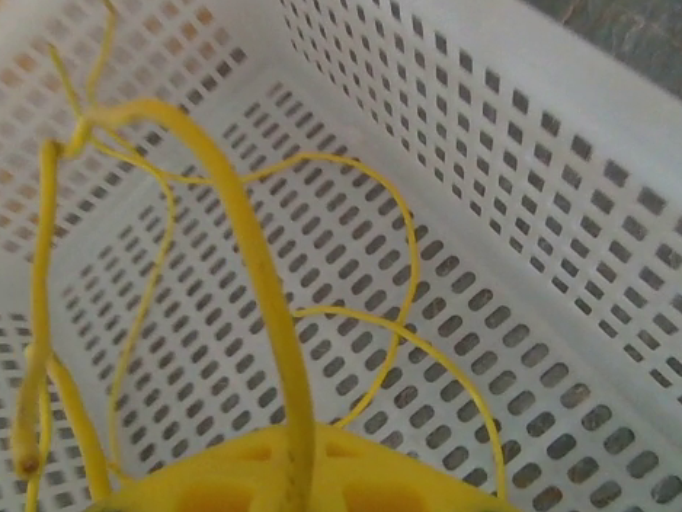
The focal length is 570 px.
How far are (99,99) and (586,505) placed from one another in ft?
0.868

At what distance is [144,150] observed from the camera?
29.6 cm

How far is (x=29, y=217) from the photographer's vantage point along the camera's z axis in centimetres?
28.5

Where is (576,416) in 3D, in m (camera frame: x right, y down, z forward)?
(0.082, 0.056, 0.206)

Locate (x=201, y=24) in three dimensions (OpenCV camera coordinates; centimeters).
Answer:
(-6.8, -11.3, 26.8)

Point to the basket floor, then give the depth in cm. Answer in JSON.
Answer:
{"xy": [514, 330], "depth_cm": 22.3}

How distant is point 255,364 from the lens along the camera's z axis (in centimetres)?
25.3

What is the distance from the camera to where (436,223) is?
0.785 feet

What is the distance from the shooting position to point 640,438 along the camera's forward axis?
19.9 centimetres

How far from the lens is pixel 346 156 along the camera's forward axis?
264mm

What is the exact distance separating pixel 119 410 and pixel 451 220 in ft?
0.593

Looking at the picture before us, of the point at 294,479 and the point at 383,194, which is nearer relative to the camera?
the point at 294,479

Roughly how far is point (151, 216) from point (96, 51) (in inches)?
3.40

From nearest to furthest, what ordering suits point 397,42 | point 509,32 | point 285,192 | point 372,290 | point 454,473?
point 509,32, point 397,42, point 454,473, point 372,290, point 285,192

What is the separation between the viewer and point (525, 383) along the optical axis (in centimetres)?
21.4

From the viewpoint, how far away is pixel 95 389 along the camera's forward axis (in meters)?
0.277

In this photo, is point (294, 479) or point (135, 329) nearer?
point (294, 479)

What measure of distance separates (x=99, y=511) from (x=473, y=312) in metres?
0.181
